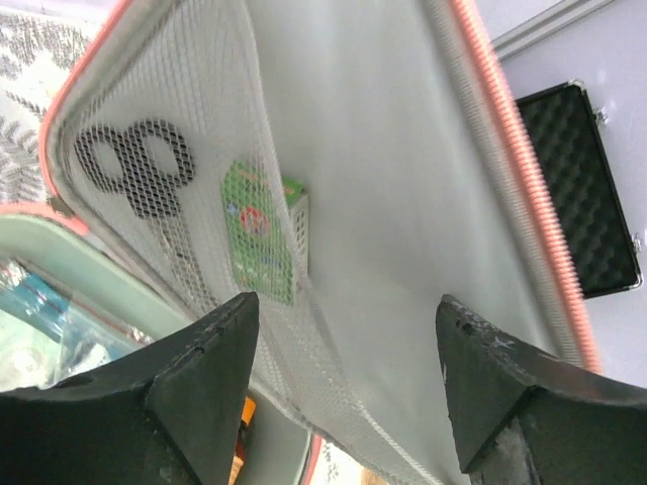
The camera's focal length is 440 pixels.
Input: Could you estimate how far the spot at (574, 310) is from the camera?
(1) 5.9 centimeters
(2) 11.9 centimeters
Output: (2)
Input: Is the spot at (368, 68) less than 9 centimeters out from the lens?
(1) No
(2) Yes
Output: (1)
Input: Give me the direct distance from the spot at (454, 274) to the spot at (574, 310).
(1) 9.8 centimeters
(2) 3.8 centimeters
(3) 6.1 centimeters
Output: (2)
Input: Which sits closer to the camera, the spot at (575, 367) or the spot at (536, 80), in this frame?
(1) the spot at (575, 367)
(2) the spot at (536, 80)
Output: (1)
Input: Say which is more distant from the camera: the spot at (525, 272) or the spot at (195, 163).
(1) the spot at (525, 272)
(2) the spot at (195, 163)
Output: (2)
